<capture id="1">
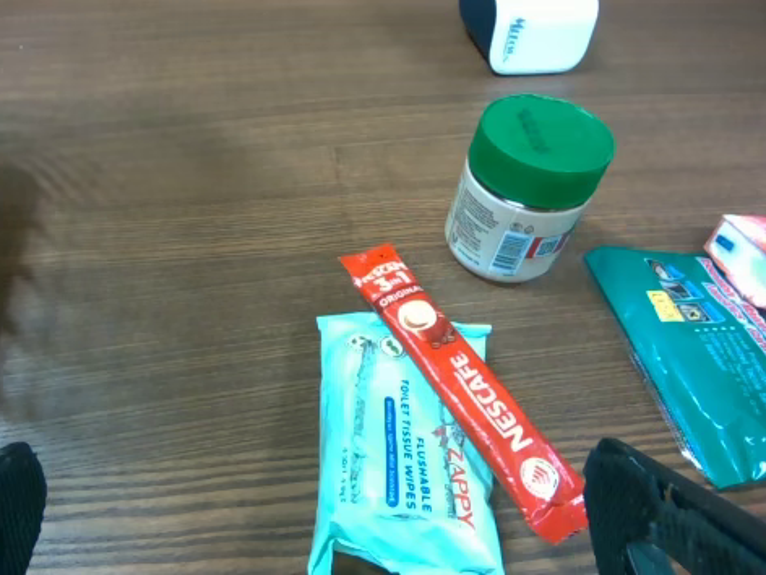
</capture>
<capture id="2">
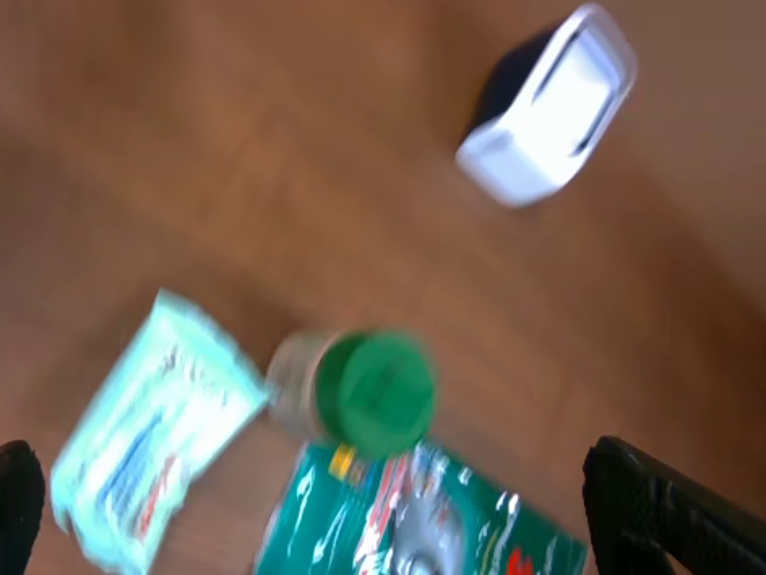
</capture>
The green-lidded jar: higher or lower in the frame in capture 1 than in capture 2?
higher

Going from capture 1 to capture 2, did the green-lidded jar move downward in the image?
yes

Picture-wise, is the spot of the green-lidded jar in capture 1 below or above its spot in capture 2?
above

